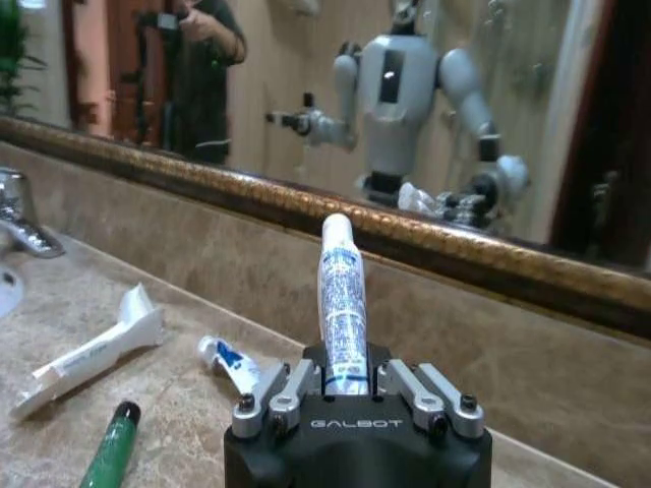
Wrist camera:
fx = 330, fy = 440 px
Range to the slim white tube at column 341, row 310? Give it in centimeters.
I'd estimate 22.5 centimeters.
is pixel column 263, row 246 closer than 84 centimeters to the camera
yes
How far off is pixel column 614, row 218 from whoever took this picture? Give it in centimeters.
Looks like 108.7 centimeters.
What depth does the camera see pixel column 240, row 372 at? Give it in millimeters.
The depth is 386 millimeters.
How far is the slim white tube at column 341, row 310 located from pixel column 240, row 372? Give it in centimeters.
The distance is about 21.0 centimeters.
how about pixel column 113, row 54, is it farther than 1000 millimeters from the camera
yes
